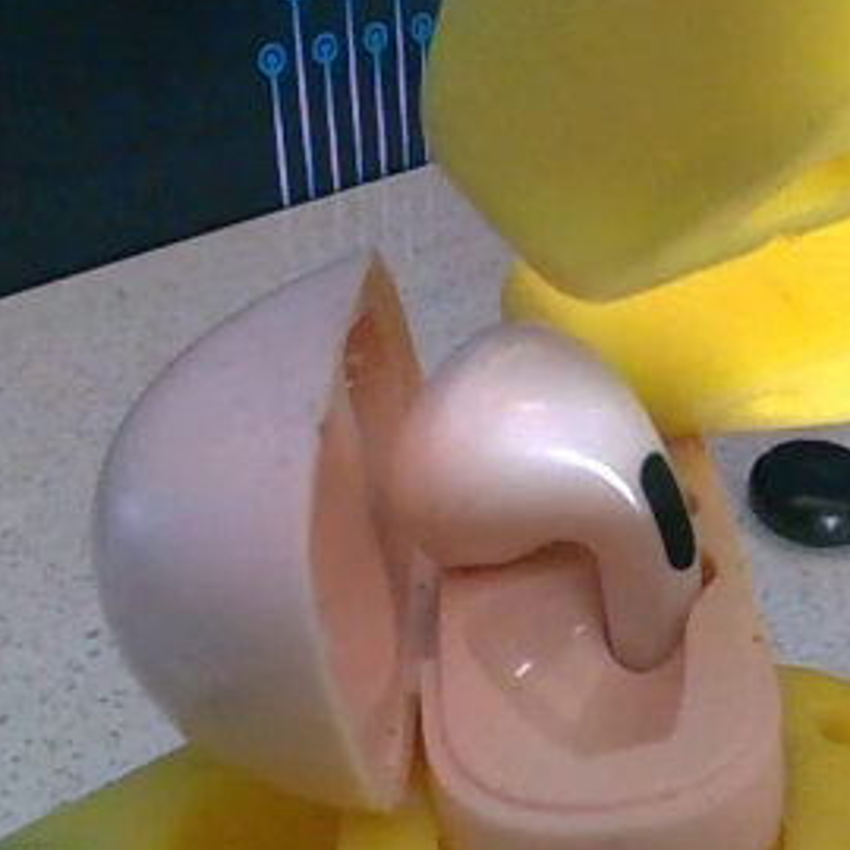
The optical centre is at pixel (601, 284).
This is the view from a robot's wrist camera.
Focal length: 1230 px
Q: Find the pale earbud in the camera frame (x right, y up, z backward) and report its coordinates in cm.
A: -0.4, -1.0, -7.4
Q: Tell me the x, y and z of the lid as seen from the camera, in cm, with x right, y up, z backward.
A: -1.6, -1.5, -5.8
